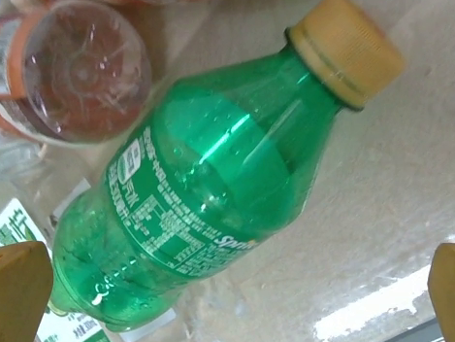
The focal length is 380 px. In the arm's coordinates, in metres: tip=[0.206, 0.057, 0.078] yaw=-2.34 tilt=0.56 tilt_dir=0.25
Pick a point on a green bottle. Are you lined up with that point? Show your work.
Green bottle: at (214, 173)
Going straight down, the gripper lands at: (278, 223)
Error right in the picture ~ -0.014 m
Error up in the picture ~ 0.017 m
Picture right, in the arm's axes = (cos(yaw), sin(yaw)) = (cos(-2.34), sin(-2.34)) = (-0.696, -0.718)
Picture up, in the arm's axes = (-sin(yaw), cos(yaw)) = (0.718, -0.696)
Move = error right * picture right + error up * picture up = -0.014 * (-0.696, -0.718) + 0.017 * (0.718, -0.696) = (0.022, -0.002) m
Target = tip + move = (0.206, 0.057) + (0.022, -0.002) = (0.228, 0.055) m
Distance to move = sqrt(0.022**2 + (-0.002)**2) = 0.022 m
Lined up (within 0.02 m)? 0.022 >= 0.02, so no
